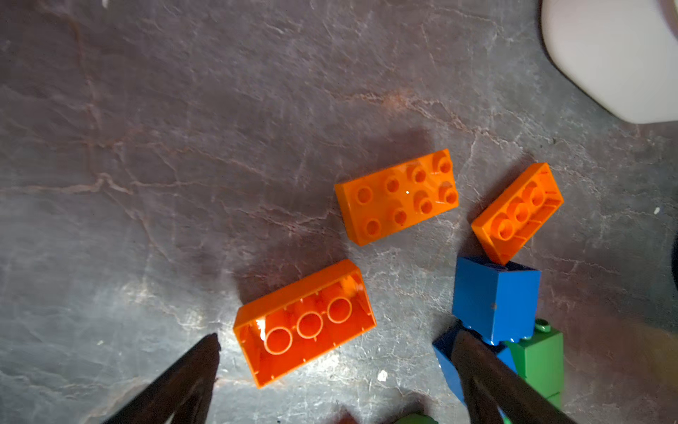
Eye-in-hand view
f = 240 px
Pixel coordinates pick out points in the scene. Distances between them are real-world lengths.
distance from the spot at pixel (195, 110) to the spot at pixel (618, 43) is roughly 229 mm
distance from the spot at pixel (529, 304) to the spot at pixel (453, 320) is roughly 46 mm
distance from the spot at pixel (406, 81) to the spot at pixel (264, 359) is roughly 162 mm
